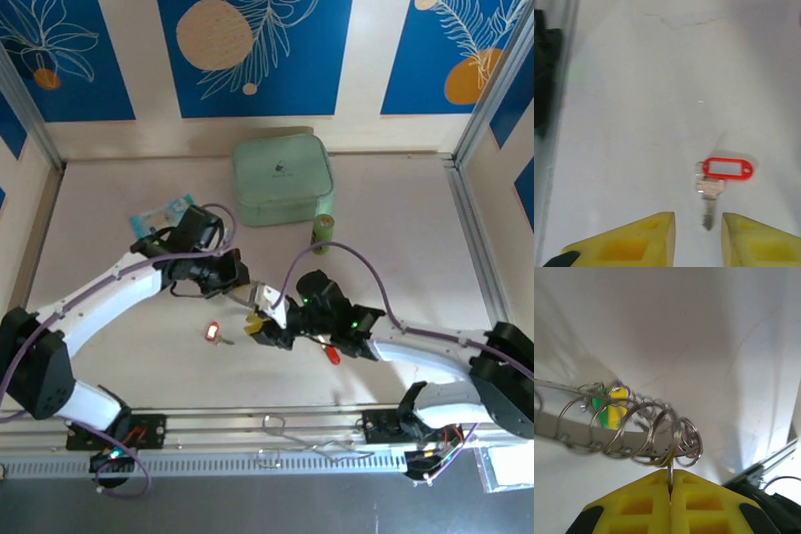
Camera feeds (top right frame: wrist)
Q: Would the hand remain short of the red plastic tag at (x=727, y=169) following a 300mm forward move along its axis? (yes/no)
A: no
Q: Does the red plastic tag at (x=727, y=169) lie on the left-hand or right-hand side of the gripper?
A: right
